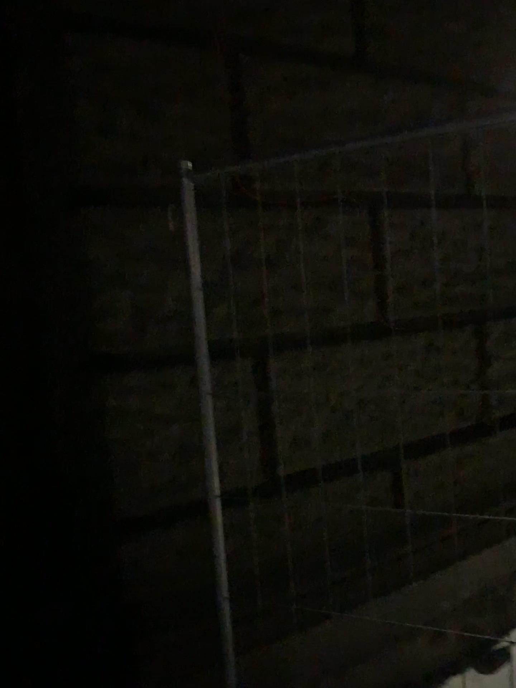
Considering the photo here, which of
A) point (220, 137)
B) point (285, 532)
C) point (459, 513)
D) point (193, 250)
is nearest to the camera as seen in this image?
point (193, 250)

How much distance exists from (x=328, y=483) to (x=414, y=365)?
616mm

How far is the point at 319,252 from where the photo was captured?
2107 millimetres

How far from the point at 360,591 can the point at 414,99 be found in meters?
1.99

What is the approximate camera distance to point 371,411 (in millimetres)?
2252

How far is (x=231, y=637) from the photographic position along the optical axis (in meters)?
1.94

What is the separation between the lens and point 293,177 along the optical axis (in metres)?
2.07

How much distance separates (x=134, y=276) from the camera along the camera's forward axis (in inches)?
69.6

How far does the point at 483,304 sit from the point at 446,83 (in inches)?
38.9

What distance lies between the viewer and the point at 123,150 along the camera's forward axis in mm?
1745

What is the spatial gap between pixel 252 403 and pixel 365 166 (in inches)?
40.3

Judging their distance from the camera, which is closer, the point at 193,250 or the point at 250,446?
the point at 193,250

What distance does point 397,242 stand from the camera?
91.3 inches

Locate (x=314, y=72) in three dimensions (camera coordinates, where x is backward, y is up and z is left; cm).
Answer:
(-211, 97, -21)

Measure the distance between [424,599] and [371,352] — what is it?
3.43ft

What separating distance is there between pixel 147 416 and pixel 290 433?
0.54 m

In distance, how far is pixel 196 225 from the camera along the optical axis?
6.18ft

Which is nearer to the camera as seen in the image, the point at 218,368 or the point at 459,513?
the point at 218,368

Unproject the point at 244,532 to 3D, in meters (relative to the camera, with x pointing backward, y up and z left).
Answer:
(-1.98, -0.68, 0.04)

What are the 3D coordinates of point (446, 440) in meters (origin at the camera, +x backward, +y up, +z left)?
(-2.52, -0.46, -0.83)

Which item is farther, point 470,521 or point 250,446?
point 470,521

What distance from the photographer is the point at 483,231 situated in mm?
2613

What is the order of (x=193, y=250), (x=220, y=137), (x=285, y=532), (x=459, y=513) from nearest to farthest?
(x=193, y=250), (x=220, y=137), (x=285, y=532), (x=459, y=513)
